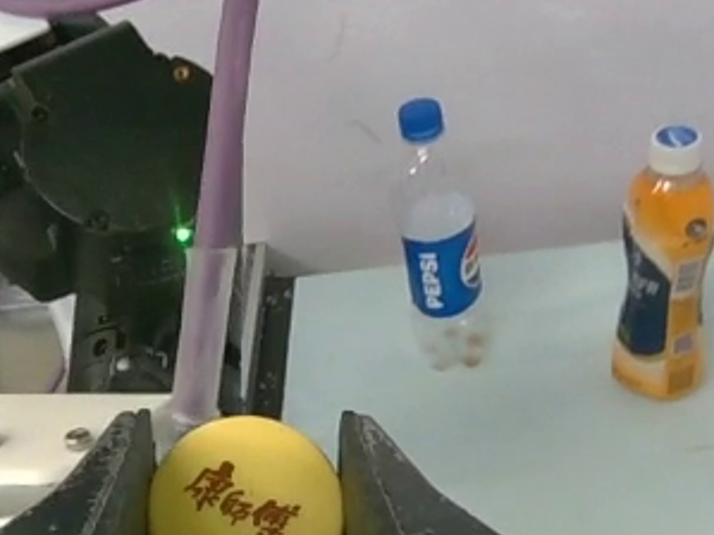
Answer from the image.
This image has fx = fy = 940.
the white cap at (674, 154) ↔ the tall yellow-orange bottle at (669, 206) distance: 35 millimetres
the tall yellow-orange bottle width across: 50 millimetres
the white cap observed depth: 579 millimetres
